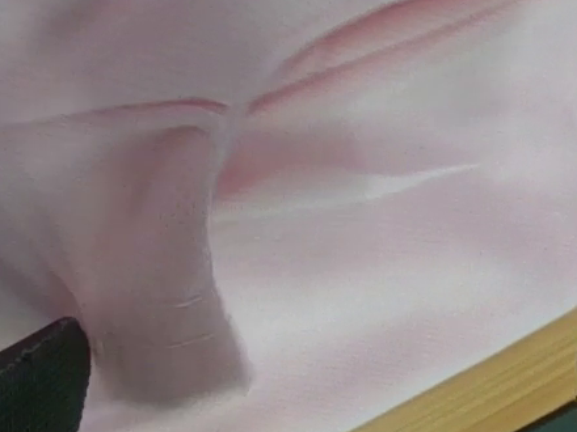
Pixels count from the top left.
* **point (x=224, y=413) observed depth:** 21.3 centimetres
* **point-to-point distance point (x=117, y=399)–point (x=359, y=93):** 8.8 centimetres
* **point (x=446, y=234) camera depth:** 21.1 centimetres
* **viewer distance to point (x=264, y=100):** 16.6 centimetres
